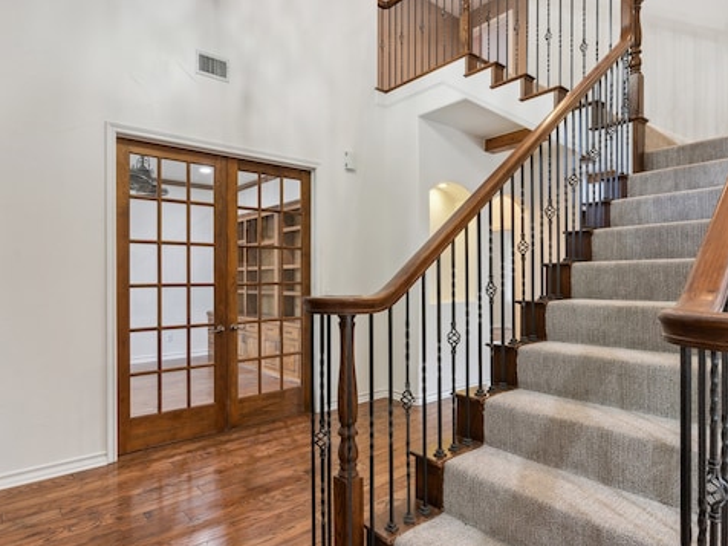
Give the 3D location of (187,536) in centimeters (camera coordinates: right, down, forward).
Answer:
(-83, 123, 218)

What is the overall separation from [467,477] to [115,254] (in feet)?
8.32

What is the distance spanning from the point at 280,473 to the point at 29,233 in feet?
6.83

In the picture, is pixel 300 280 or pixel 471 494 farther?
pixel 300 280

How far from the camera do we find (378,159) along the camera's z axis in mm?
4648

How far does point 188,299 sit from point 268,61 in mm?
1987

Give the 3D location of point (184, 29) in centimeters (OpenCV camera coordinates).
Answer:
(-129, -174, 336)

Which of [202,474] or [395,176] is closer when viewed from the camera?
[202,474]

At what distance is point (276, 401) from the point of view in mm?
3912

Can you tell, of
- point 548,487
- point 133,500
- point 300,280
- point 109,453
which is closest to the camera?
point 548,487

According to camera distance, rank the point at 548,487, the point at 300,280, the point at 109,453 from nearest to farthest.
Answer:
the point at 548,487 < the point at 109,453 < the point at 300,280

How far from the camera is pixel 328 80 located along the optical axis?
4.18 m

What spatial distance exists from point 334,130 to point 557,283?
96.3 inches

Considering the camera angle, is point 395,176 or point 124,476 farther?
point 395,176

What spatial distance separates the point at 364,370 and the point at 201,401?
157 centimetres

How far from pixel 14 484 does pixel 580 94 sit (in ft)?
12.7

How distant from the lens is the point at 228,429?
3613mm

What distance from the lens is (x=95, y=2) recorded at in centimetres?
300

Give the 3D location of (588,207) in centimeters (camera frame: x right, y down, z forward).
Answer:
(142, -42, 311)

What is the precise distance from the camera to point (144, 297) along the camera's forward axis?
3237mm

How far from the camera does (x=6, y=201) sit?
2.67 metres

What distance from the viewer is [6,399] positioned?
2.68m

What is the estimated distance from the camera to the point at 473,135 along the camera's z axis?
16.6ft
